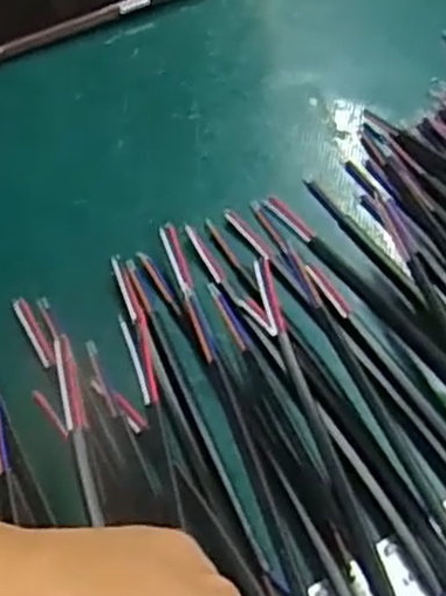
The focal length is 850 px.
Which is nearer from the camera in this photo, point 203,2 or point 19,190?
point 19,190

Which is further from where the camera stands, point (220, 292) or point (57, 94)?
point (57, 94)

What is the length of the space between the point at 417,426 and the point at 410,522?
0.033 m

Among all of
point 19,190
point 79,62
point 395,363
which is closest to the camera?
point 395,363

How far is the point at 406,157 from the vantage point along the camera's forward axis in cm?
36.4

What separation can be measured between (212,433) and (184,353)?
3.4 cm

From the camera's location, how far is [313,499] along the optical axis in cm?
29.4

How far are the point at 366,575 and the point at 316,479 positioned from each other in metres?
0.033

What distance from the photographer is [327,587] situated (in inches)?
10.94

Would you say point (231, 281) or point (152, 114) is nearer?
point (231, 281)

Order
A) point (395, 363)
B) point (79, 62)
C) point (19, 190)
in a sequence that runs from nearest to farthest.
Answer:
point (395, 363) < point (19, 190) < point (79, 62)

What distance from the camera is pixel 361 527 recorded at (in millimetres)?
287

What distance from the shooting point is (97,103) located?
409mm

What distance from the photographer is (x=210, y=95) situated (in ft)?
1.330

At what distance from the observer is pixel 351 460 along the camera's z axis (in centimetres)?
30.0

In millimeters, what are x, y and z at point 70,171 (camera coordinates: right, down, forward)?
(-69, -57, 382)

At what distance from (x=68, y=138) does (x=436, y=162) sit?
0.554 feet

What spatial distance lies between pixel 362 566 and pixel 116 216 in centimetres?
17.1

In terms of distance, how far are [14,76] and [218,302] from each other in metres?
0.180

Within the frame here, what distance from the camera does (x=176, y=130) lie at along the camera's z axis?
395 mm

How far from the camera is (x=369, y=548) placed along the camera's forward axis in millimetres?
283

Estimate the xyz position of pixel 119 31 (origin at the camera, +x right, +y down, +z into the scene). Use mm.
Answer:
(-55, -142, 440)

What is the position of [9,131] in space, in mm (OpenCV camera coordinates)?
(-102, -79, 400)
